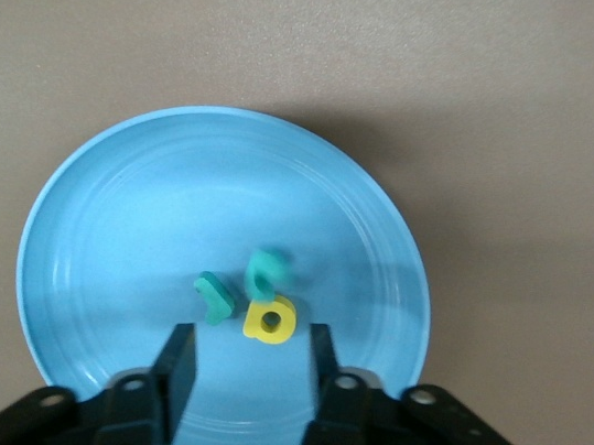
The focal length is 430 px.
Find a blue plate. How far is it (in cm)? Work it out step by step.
Position in the image: (175, 194)
Edge pixels: (18, 272), (424, 278)
Size in pixels = √((424 − 18)² + (278 − 272)²) = 406 px
True size ≈ 19.1 cm
Distance = focal length × true size / size in pixels = 430 × 19.1 / 406 = 20.2 cm
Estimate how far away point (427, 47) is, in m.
0.19
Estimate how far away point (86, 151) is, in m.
0.19
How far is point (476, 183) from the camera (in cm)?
20.0
